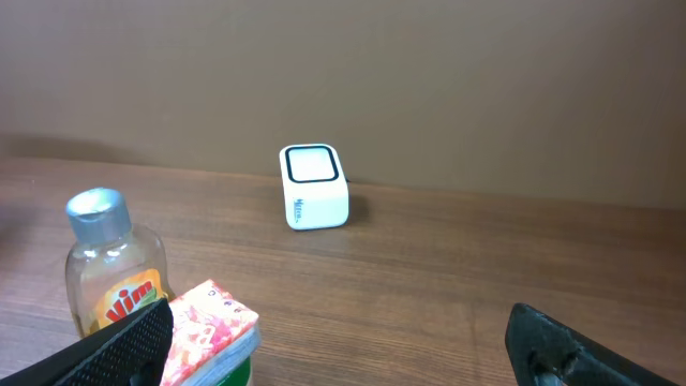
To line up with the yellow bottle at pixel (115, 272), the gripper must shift left.
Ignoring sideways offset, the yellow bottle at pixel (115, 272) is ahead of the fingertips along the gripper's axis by 10.4 centimetres.
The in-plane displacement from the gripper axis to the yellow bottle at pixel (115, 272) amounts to 14.2 centimetres left and 6.5 centimetres down.
